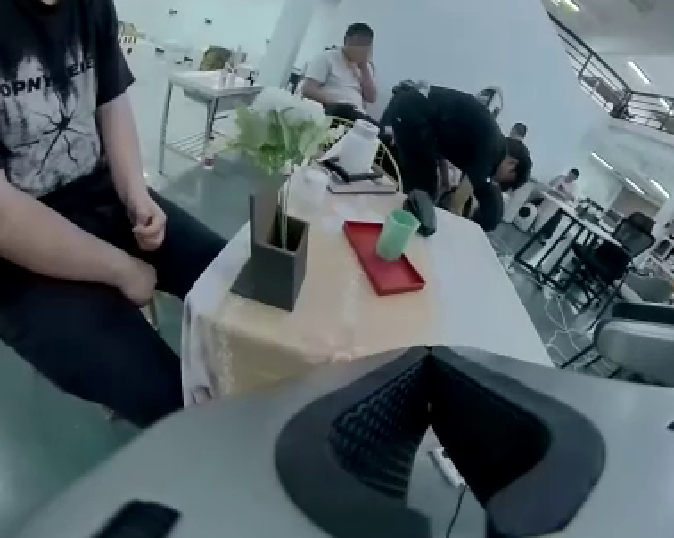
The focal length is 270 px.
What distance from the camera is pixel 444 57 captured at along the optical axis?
7.885ft

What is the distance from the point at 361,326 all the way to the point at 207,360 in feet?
0.729

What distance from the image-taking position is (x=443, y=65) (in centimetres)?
245.9

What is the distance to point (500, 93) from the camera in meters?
2.526

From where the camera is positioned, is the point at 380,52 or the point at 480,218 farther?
the point at 380,52

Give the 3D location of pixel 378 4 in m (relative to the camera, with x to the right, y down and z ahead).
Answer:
(0.247, -2.959, 2.159)

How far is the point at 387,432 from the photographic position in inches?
3.46

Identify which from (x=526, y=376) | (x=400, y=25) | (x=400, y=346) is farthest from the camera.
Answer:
(x=400, y=25)

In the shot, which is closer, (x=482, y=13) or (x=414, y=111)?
(x=414, y=111)

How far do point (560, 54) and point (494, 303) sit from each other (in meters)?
4.164

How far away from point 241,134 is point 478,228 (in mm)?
764

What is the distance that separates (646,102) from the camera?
7.117ft

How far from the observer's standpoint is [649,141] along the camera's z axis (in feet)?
7.489

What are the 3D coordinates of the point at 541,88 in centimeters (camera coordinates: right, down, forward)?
(262.4, -242.4, 236.0)

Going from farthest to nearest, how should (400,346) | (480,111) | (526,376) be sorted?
(480,111)
(400,346)
(526,376)

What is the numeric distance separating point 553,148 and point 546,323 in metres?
2.982

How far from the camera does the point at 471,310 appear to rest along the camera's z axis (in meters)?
0.484

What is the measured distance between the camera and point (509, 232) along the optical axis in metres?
2.791

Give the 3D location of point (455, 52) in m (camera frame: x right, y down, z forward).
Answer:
(1.269, -2.600, 2.340)

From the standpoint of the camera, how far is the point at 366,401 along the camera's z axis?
0.079 meters

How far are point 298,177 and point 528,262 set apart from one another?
2502 mm

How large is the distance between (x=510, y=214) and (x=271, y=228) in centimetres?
372.9

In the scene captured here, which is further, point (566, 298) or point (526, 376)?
point (566, 298)
